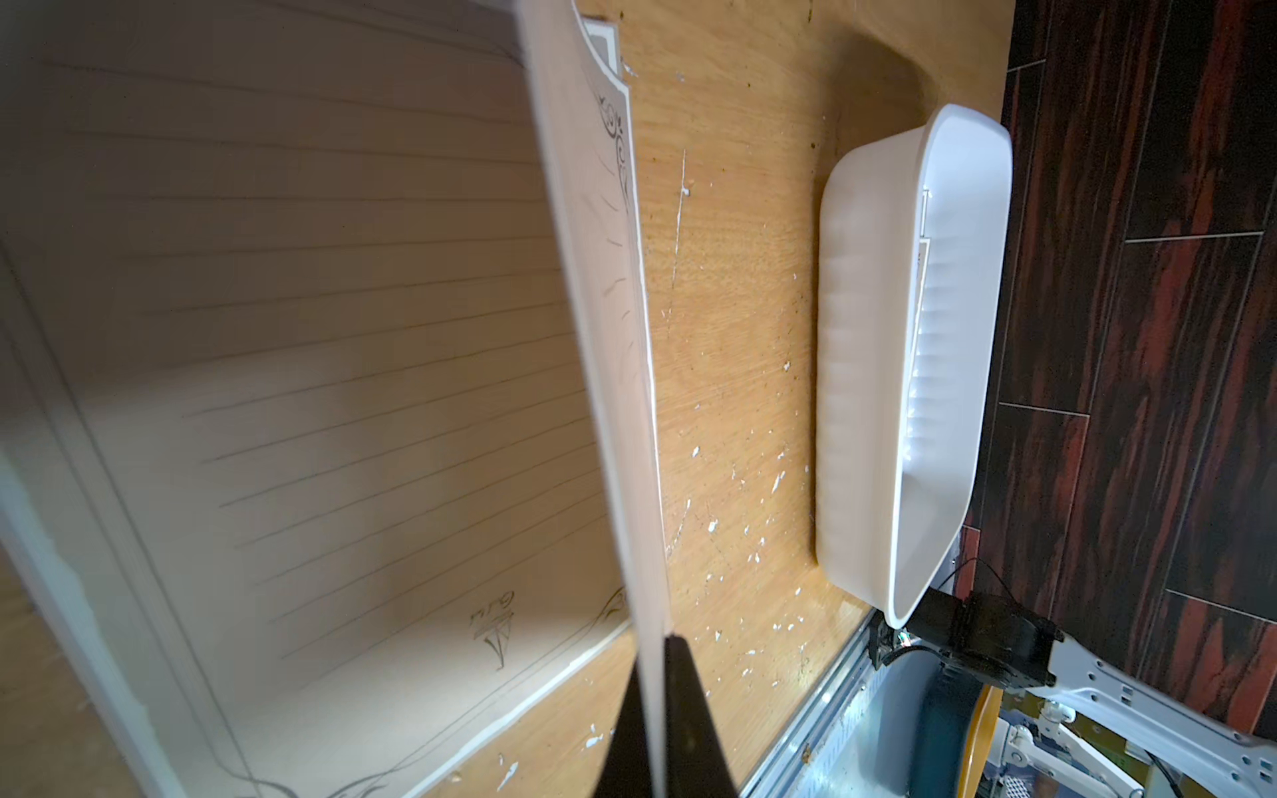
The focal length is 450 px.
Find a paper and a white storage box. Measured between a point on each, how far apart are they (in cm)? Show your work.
Paper: at (286, 292), depth ≈ 12.1 cm
White storage box: at (915, 201), depth ≈ 24.9 cm
Gap across the image ≈ 25.7 cm
Depth gap = 24.9 − 12.1 = 12.8 cm
Distance = √(gap across the image² + depth gap²) = √(25.7² + 12.8²) = 28.7 cm
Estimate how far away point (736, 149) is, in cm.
24.3
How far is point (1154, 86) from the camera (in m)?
0.531
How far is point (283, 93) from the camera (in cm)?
11.5
